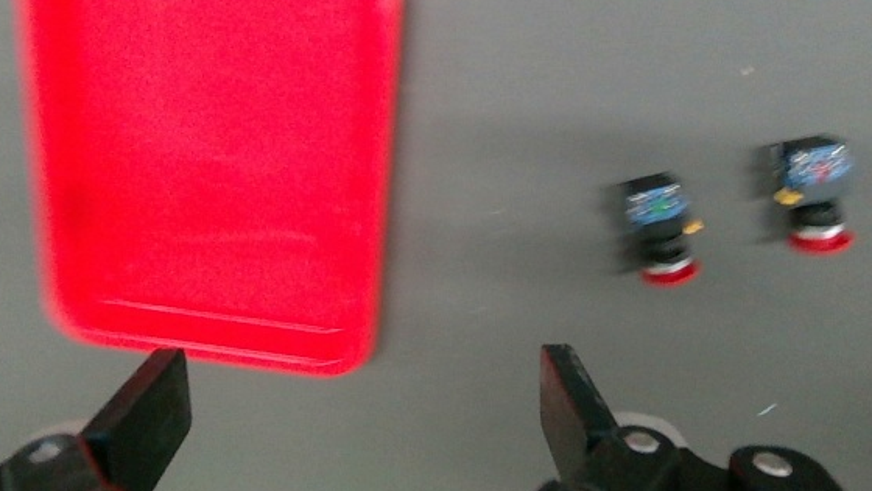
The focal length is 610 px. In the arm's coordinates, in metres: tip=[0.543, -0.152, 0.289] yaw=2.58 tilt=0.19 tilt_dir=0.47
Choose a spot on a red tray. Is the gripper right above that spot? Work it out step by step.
Red tray: pixel (210, 69)
Where the gripper would land: (429, 143)
Error right in the picture ≈ -0.161 m
Error up in the picture ≈ 0.056 m
Picture right, in the arm's axes = (cos(yaw), sin(yaw)) = (cos(2.58), sin(2.58)) = (-0.846, 0.533)
Picture up, in the arm's axes = (-sin(yaw), cos(yaw)) = (-0.533, -0.846)
Move = error right × picture right + error up × picture up = -0.161 × (-0.846, 0.533) + 0.056 × (-0.533, -0.846) = (0.106, -0.133) m
New position = tip + move = (0.543, -0.152) + (0.106, -0.133) = (0.649, -0.285) m
Length of the move = √(0.106² + (-0.133)²) = 0.170 m
Lined up (within 0.02 m)? 0.170 ≥ 0.02, so no
